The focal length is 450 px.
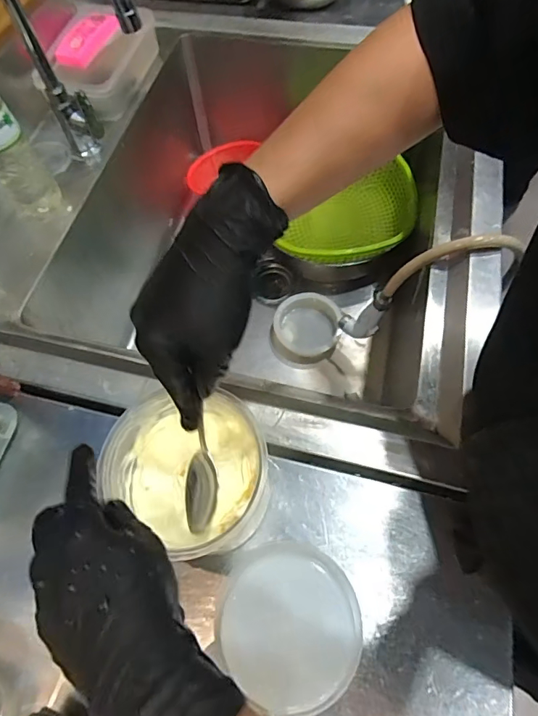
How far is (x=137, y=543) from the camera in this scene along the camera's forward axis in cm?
27.2

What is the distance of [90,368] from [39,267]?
23.0 cm

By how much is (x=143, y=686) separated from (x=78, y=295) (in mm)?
632

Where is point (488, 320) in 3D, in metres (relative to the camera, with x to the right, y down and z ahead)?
(0.267, -0.047, 0.547)

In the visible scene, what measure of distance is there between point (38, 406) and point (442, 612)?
46.3 centimetres

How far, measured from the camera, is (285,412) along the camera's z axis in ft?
1.598

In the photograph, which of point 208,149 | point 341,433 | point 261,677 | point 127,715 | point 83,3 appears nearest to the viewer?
point 127,715

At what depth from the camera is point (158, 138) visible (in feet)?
2.985

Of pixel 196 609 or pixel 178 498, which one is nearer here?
pixel 178 498

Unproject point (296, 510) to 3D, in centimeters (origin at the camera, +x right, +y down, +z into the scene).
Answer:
(2.8, 15.0, 46.1)

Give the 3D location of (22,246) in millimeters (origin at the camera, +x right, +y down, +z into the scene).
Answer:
(-360, -164, 649)

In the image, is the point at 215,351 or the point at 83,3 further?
the point at 83,3

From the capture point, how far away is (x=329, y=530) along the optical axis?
0.453m

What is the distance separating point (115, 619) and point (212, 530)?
12.3 cm

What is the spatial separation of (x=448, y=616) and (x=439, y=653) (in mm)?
30

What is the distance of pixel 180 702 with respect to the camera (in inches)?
8.22

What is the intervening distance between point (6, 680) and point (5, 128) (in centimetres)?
58.1

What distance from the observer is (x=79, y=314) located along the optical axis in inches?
28.64

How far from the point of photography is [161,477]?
397 mm

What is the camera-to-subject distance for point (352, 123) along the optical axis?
0.863 feet

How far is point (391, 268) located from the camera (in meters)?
0.892

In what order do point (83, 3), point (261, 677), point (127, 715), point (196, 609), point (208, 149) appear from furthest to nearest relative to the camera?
point (208, 149) > point (83, 3) > point (196, 609) > point (261, 677) > point (127, 715)

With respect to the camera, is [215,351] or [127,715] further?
[215,351]
